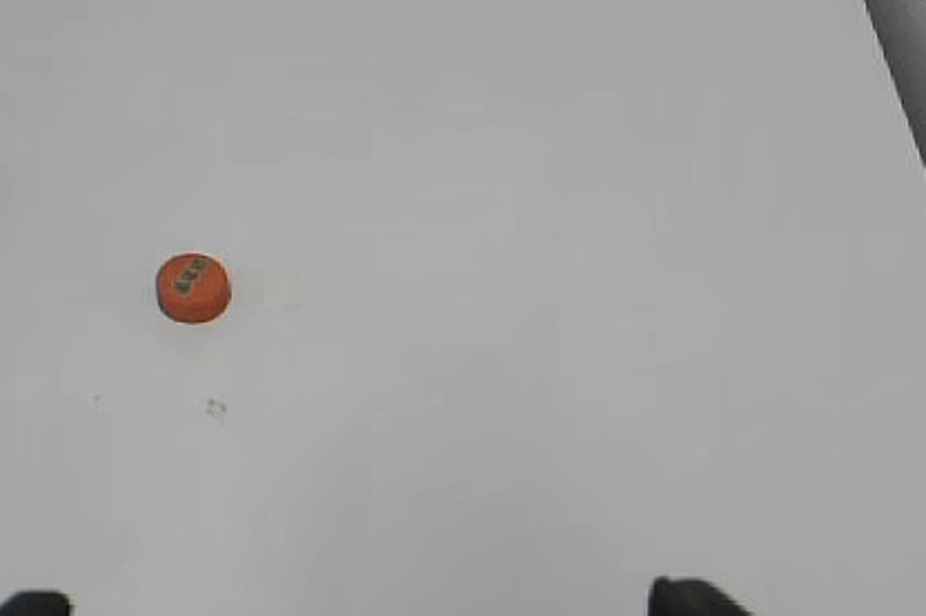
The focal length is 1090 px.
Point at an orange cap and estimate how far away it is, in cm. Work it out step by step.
Pixel: (196, 292)
Edges: (156, 287), (230, 287)
Apparent span = 230 - 156 = 74 px
Physical span: about 2.8 cm
Depth = focal length * physical span / apparent span = 1090 * 2.8 / 74 = 41.2 cm
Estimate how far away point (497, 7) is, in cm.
56.9
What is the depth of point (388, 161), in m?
0.496
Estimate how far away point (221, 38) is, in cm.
54.3
